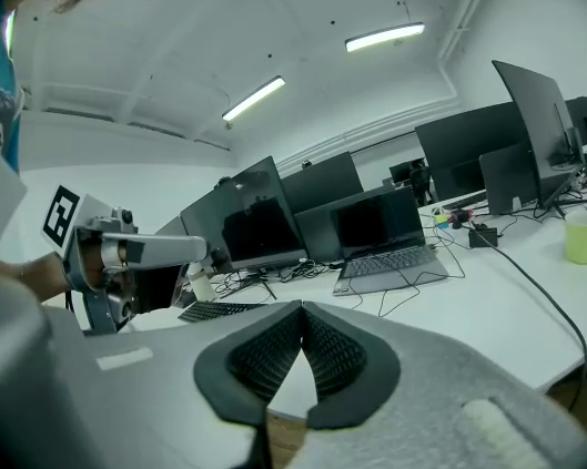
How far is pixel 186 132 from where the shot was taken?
115.75 inches

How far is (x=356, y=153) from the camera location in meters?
3.144

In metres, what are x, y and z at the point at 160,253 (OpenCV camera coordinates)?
(-0.119, 0.019, 0.129)

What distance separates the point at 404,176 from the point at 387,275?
2.889m

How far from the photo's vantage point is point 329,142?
9.410 ft

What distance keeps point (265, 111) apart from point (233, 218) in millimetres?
3630

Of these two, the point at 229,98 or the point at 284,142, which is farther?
the point at 284,142

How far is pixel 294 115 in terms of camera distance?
298.1cm

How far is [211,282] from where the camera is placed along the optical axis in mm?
1003

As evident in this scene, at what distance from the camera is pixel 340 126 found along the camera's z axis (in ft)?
8.925

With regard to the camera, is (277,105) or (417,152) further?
(277,105)

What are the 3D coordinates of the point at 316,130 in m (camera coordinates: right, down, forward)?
(0.447, -2.040, 2.907)

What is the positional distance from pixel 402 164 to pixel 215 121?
3.662m

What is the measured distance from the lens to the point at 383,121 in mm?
2399

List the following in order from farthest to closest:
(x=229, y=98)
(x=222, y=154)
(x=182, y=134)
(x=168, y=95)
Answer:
(x=222, y=154) > (x=182, y=134) > (x=229, y=98) > (x=168, y=95)

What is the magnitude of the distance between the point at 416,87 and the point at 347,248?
11.793 ft

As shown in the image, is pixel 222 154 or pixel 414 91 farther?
pixel 222 154

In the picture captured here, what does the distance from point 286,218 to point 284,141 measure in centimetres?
330.9

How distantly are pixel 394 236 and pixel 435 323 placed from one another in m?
0.368

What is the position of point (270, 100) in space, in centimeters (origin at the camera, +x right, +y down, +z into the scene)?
(-50.6, -273.6, 282.2)

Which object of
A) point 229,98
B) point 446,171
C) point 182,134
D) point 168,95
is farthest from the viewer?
point 182,134

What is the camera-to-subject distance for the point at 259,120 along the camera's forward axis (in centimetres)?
329.0

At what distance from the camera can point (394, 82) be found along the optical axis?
205.4 cm
